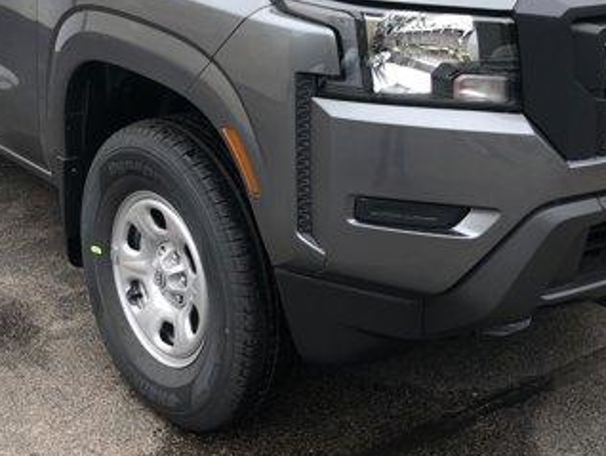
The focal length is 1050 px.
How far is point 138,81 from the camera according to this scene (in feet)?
9.79

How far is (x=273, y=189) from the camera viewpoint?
234cm

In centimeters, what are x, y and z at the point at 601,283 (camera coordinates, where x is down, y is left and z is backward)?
(12, -67, -240)

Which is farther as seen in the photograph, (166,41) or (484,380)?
(484,380)

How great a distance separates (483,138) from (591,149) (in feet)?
0.83

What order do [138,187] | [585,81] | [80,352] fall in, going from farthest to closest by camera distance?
1. [80,352]
2. [138,187]
3. [585,81]

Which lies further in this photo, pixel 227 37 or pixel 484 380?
pixel 484 380

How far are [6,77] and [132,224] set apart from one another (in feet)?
2.71

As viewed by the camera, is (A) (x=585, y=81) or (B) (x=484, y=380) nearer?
(A) (x=585, y=81)

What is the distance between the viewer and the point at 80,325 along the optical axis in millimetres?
3538

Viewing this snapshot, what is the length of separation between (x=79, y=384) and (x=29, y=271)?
3.02 feet

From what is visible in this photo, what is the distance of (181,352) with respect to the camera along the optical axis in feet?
9.40

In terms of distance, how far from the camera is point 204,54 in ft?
8.06

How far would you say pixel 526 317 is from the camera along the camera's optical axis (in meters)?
2.35

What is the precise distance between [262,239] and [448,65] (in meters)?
0.61

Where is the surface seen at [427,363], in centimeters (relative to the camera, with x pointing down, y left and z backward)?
(42, -39, -334)

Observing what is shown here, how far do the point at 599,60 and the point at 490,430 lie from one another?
1.21m

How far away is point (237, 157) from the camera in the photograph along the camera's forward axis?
2.42 metres

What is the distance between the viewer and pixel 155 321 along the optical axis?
294 cm

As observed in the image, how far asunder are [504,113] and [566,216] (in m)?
0.25

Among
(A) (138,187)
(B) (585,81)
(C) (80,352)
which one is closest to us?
(B) (585,81)

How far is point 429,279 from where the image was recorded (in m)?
2.27

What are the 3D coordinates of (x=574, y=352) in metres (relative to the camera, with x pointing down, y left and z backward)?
(0.40, -0.87, -3.44)
